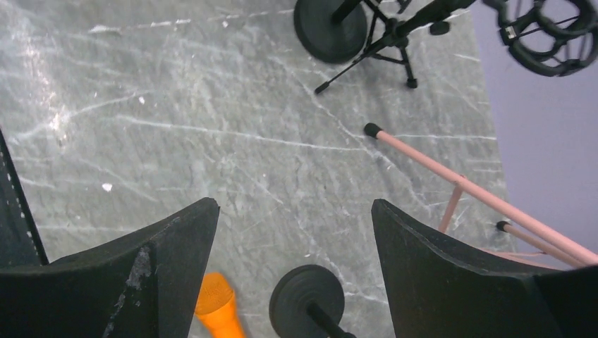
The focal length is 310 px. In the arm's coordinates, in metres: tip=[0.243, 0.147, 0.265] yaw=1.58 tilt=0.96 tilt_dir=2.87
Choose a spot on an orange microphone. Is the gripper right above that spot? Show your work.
Orange microphone: at (216, 304)
Spot straight below the gripper: (225, 188)
Error right in the picture ≈ -0.013 m
Error up in the picture ≈ -0.131 m
Picture right, in the arm's axes = (cos(yaw), sin(yaw)) = (cos(1.58), sin(1.58)) = (-0.009, 1.000)
Picture up, in the arm's axes = (-sin(yaw), cos(yaw)) = (-1.000, -0.009)
Move = error right * picture right + error up * picture up = -0.013 * (-0.009, 1.000) + (-0.131) * (-1.000, -0.009) = (0.131, -0.012) m
Target = tip + move = (0.243, 0.147) + (0.131, -0.012) = (0.374, 0.135) m
Length of the move = sqrt(0.131^2 + (-0.012)^2) = 0.132 m
Lined up (within 0.02 m)? 0.132 >= 0.02, so no
